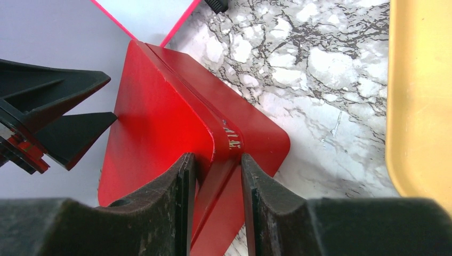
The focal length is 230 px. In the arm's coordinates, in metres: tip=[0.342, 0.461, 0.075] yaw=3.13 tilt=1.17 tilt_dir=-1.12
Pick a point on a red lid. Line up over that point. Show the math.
Red lid: pixel (155, 117)
Going straight down, the gripper lands at: (276, 156)
Gap right in the picture ≈ -0.066 m
Gap up in the picture ≈ 0.033 m
Picture right, in the arm's axes = (cos(yaw), sin(yaw)) = (cos(3.13), sin(3.13)) = (-1.000, 0.012)
Picture up, in the arm's axes = (-sin(yaw), cos(yaw)) = (-0.012, -1.000)
Move = gap right × picture right + gap up × picture up = -0.066 × (-1.000, 0.012) + 0.033 × (-0.012, -1.000) = (0.066, -0.034) m
Target = tip + move = (0.342, 0.461) + (0.066, -0.034) = (0.408, 0.427) m
Distance to move = √(0.066² + (-0.034)²) = 0.074 m
Lined up already (within 0.02 m)? 0.074 ≥ 0.02, so no
